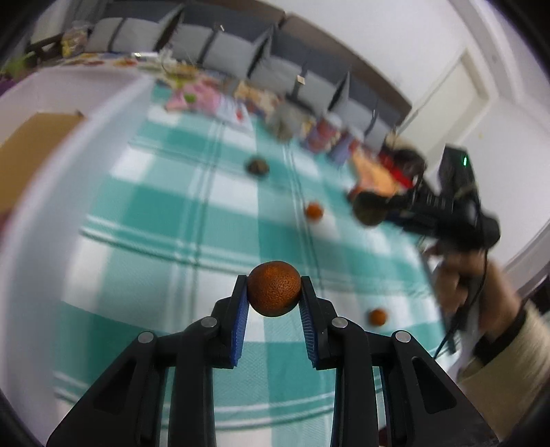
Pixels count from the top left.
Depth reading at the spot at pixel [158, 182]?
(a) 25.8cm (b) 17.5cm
(a) 25.8cm
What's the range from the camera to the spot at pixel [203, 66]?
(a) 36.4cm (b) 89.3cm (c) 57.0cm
(b) 89.3cm
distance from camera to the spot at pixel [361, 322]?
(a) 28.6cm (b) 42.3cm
(a) 28.6cm
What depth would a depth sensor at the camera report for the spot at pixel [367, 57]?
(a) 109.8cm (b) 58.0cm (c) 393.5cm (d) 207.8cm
(a) 109.8cm
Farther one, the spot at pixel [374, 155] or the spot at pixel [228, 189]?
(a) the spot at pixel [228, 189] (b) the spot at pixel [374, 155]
(b) the spot at pixel [374, 155]
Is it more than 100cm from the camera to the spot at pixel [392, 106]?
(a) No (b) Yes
(b) Yes
